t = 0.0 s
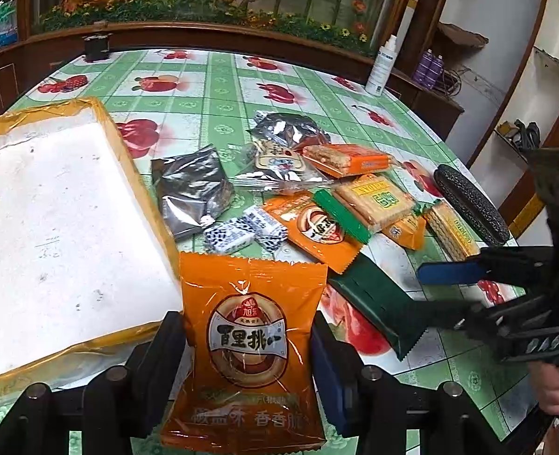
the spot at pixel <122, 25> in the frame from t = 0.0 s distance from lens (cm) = 86.6
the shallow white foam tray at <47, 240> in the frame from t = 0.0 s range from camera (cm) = 16.4
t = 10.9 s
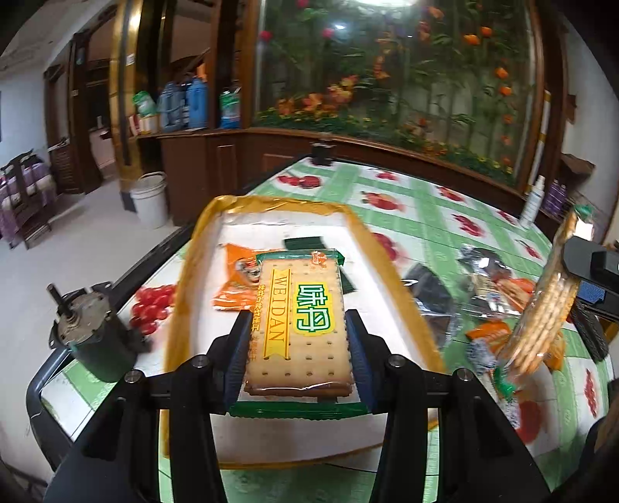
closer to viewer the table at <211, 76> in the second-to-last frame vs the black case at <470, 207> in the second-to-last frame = black case
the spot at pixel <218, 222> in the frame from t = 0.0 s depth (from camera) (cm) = 22.5
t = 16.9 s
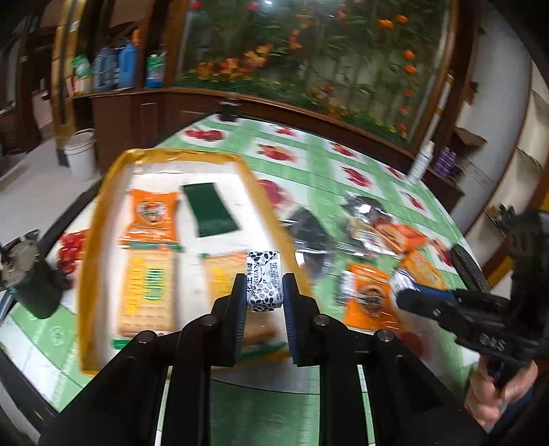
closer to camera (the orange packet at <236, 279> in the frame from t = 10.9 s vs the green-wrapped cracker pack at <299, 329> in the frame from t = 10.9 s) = green-wrapped cracker pack
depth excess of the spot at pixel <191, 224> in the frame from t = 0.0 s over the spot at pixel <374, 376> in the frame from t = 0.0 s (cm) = 12.9
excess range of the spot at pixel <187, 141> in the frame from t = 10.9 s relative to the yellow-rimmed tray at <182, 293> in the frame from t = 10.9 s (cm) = 109.7
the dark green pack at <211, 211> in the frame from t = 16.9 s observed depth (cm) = 25.5
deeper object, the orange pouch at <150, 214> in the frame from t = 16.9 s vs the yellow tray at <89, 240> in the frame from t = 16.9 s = orange pouch
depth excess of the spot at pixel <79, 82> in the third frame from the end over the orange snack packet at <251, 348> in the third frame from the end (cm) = 24.2
